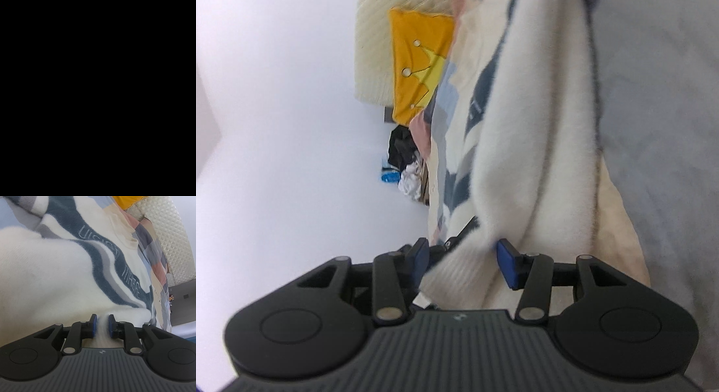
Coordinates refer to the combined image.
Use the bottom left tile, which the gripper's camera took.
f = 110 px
How much is the distance from point x=48, y=343 to the bed seen at x=151, y=246?
Answer: approx 89.3 centimeters
Is the camera closer to point x=166, y=295 than to the bed seen at x=151, y=246?
Answer: No.
Roughly how far is point x=95, y=281 from point x=116, y=287 in the actual scene?
Answer: 8.6 centimeters
